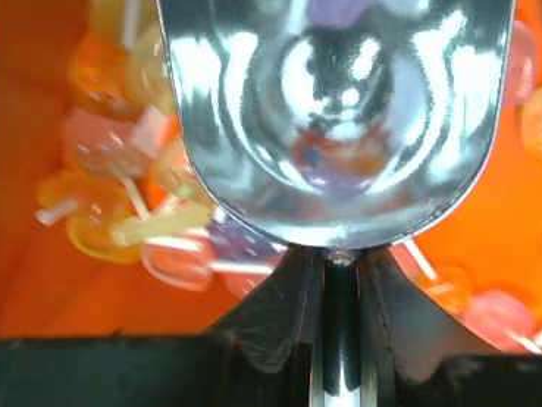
How do the point at (431, 118) and the point at (251, 372) compare, which is closer to the camera? The point at (251, 372)
How far away from the viewer does the point at (293, 9) sit? About 0.10m
So how far away from us is the point at (182, 99) in this picture? About 0.11m
I'd like the distance from the camera to the point at (335, 127). About 0.11m
So how far away from us is the point at (176, 50) in this picture? About 0.10m
Find the depth of the point at (498, 31). About 0.09m
Find the real distance, not the image one, between the point at (335, 127) and the point at (251, 372). About 0.07m
